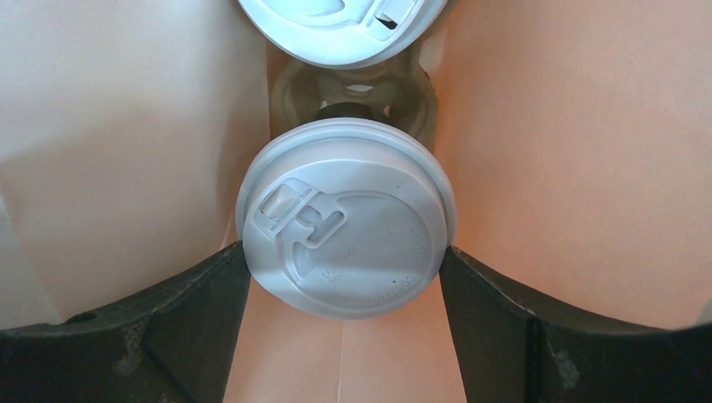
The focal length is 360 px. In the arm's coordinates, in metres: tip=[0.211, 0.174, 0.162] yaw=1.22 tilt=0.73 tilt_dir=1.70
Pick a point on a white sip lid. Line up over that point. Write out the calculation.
White sip lid: at (344, 211)
Spot straight below the gripper: (344, 249)
Error right in the image ≈ -0.005 m
Error up in the image ≈ 0.025 m
Image right, in the arm's axes = (cos(yaw), sin(yaw)) = (cos(1.22), sin(1.22)) = (0.344, 0.939)
Image up, in the arm's axes = (-sin(yaw), cos(yaw)) = (-0.939, 0.344)
Move = error right * image right + error up * image up = -0.005 * (0.344, 0.939) + 0.025 * (-0.939, 0.344) = (-0.025, 0.004) m
Target = tip + move = (0.211, 0.174) + (-0.025, 0.004) = (0.186, 0.178) m
Distance to move = sqrt((-0.025)^2 + 0.004^2) = 0.025 m
Already lined up (within 0.02 m)? 0.025 >= 0.02, so no
